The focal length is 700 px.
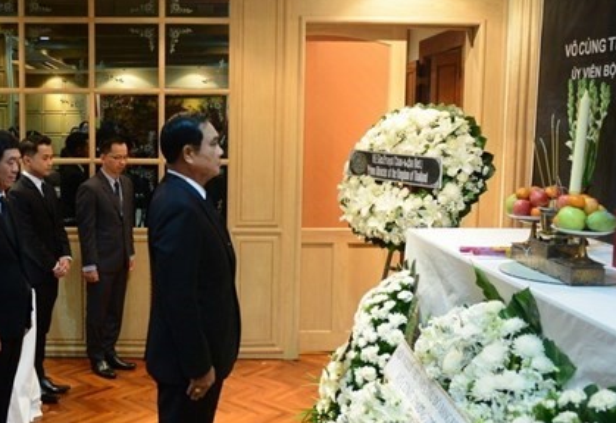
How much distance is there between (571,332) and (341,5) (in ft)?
11.9

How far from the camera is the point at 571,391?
3.96ft

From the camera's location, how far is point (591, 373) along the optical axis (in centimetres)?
126

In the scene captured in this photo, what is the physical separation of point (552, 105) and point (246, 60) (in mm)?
2018

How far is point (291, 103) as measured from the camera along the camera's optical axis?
4.66 meters

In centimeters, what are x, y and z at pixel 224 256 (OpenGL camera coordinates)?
(-27, -15, -227)

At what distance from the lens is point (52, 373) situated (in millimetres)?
4374

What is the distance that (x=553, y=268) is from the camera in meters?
1.62

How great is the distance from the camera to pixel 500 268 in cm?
170

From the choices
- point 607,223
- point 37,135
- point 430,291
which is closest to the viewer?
point 607,223

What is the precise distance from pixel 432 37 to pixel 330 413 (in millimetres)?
3787

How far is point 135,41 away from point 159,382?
298cm

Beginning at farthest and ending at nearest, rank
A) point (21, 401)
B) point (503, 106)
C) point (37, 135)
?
point (503, 106) → point (37, 135) → point (21, 401)

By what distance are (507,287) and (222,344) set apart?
41.1 inches

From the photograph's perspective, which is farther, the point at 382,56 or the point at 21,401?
the point at 382,56

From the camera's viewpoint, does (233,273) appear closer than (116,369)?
Yes

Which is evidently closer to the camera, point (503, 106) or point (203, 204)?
point (203, 204)

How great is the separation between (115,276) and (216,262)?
7.66 feet

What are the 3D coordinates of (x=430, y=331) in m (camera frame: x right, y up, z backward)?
(0.27, -0.27, -1.61)

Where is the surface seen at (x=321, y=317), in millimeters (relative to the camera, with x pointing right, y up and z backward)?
(89, -754, -5012)

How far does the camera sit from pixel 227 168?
15.4 ft

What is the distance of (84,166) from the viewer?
4.67 metres

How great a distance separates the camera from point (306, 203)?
5.05 m
